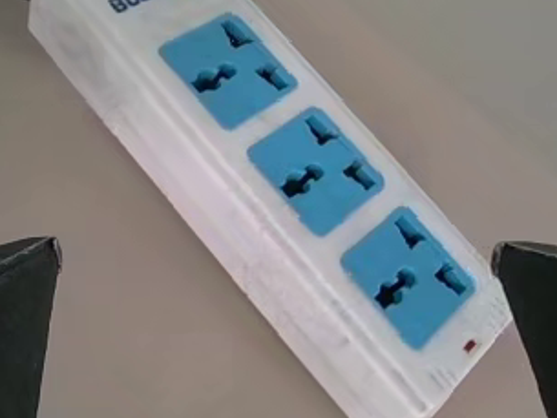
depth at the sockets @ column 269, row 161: 9.3 inches
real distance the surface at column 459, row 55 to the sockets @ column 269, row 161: 6.9 inches
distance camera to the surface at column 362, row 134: 10.3 inches
